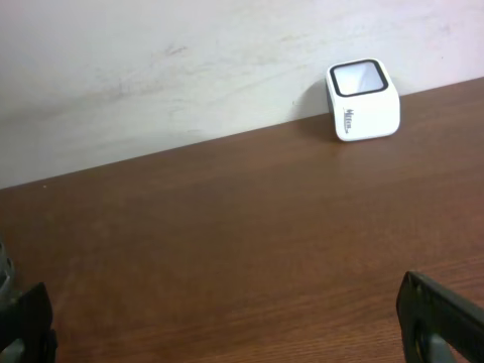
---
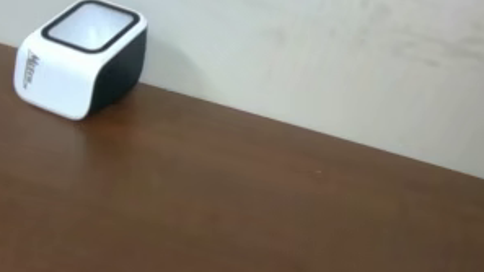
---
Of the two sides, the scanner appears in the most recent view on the left.
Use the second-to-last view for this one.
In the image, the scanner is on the right.
